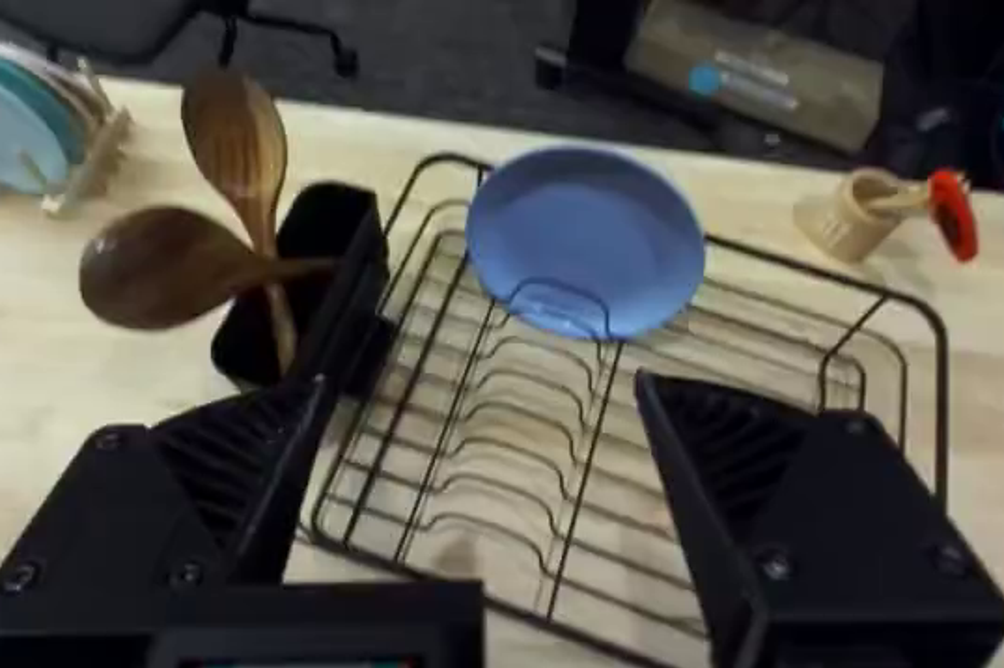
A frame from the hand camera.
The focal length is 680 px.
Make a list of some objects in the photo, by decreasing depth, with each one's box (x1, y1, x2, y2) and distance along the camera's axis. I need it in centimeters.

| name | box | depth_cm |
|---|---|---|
| wooden mug | [795, 168, 927, 263] | 58.2 |
| blue plate | [467, 147, 705, 340] | 52.3 |
| red utensil | [927, 170, 978, 261] | 51.0 |
| black utensil holder | [211, 183, 390, 396] | 46.5 |
| wooden spoon | [181, 71, 297, 371] | 40.8 |
| wooden spoon | [78, 207, 336, 330] | 32.6 |

